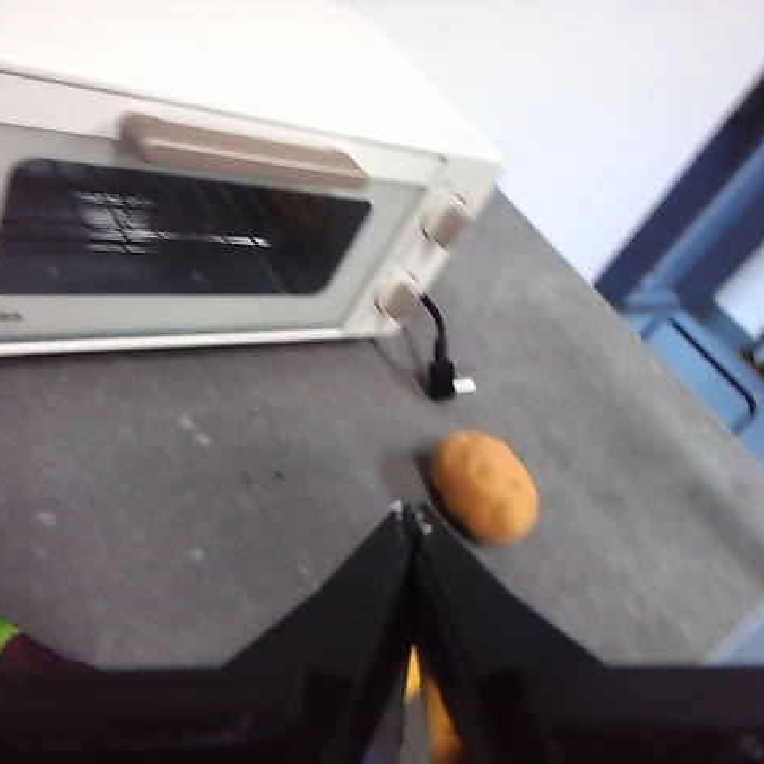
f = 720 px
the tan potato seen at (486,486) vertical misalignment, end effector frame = down 7 in
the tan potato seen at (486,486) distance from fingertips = 15 in
